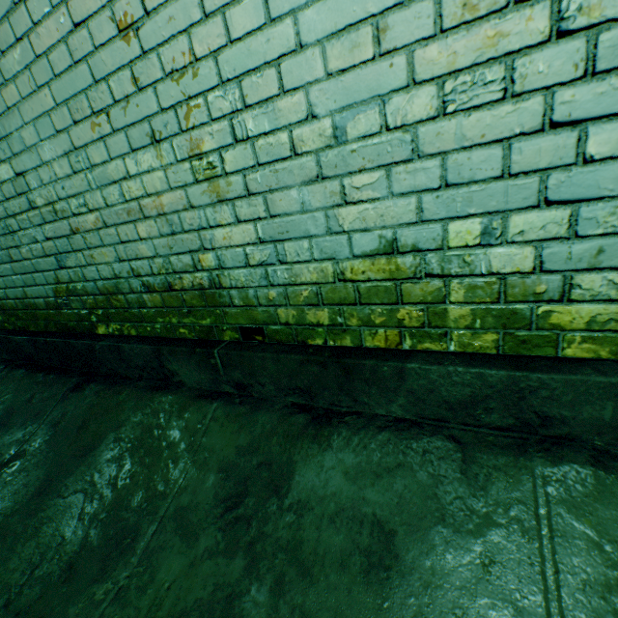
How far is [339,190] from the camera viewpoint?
105 centimetres

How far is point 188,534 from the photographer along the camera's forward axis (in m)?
1.12

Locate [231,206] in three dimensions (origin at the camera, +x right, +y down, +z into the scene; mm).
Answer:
(-315, -417, 1254)

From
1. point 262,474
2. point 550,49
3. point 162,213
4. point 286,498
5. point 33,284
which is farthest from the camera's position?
point 33,284

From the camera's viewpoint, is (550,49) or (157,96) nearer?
(550,49)

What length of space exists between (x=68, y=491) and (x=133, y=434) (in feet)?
1.15

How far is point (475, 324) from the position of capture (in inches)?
40.6

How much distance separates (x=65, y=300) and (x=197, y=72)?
71.2 inches

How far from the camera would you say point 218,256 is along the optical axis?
139 centimetres

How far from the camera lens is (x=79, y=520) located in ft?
4.31

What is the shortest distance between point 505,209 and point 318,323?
2.47 ft

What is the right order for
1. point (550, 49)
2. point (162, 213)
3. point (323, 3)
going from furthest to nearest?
point (162, 213)
point (323, 3)
point (550, 49)

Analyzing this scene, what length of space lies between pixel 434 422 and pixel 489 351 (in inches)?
12.4

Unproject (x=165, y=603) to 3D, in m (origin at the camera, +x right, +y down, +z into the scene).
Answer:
(-0.46, 0.94, 0.99)

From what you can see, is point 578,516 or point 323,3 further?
point 323,3

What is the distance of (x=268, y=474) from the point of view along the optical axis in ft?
3.85

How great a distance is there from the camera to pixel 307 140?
103 cm

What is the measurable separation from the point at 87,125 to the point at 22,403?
74.1 inches

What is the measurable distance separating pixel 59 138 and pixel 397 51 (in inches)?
63.9

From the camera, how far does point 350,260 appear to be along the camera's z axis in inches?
44.5

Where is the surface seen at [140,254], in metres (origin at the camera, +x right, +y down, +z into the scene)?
(-0.87, -0.28, 1.60)

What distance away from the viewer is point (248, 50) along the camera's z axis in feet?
3.27

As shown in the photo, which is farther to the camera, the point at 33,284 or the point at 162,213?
the point at 33,284
